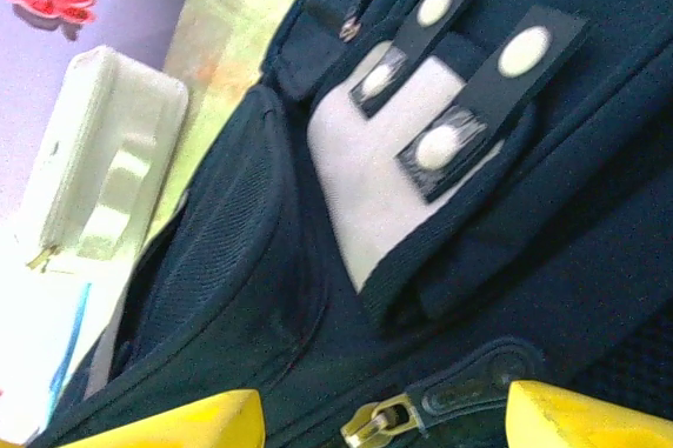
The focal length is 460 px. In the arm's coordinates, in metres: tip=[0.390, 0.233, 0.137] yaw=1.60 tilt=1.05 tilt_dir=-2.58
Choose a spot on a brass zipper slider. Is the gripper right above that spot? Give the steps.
Brass zipper slider: pixel (378, 421)
Going straight down, the gripper lands at: (434, 408)
Gap right in the picture ≈ -0.012 m
Gap up in the picture ≈ -0.003 m
Picture right, in the arm's axes = (cos(yaw), sin(yaw)) = (cos(1.60), sin(1.60)) = (-0.029, 1.000)
Picture up, in the arm's axes = (-sin(yaw), cos(yaw)) = (-1.000, -0.029)
Move = gap right · picture right + gap up · picture up = -0.012 · (-0.029, 1.000) + (-0.003) · (-1.000, -0.029) = (0.003, -0.012) m
New position = tip + move = (0.390, 0.233) + (0.003, -0.012) = (0.393, 0.221) m
Length of the move = √(0.003² + (-0.012)²) = 0.012 m
Lined up (within 0.02 m)? 0.012 < 0.02, so yes
